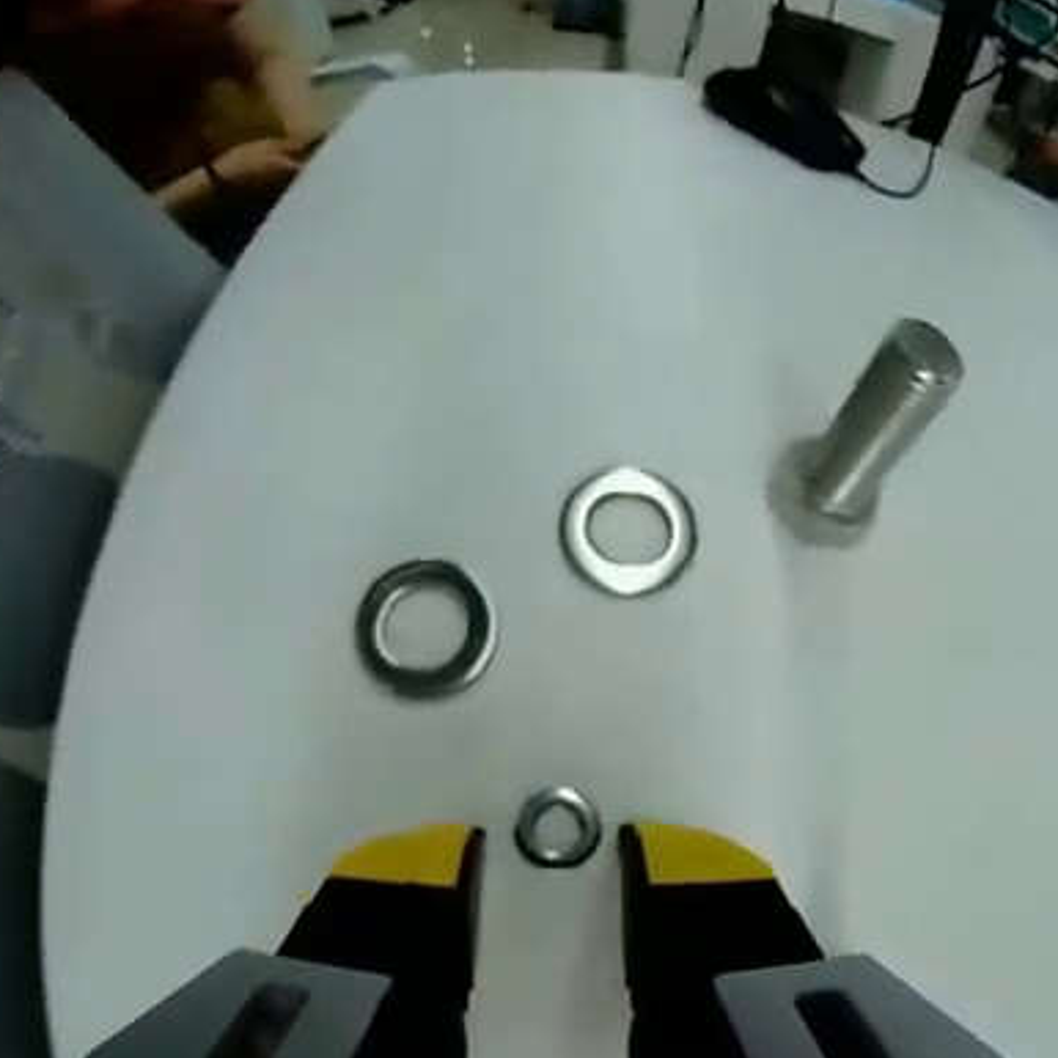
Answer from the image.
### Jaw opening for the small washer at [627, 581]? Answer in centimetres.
3.5 cm

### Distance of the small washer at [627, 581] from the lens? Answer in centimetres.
14.6 cm

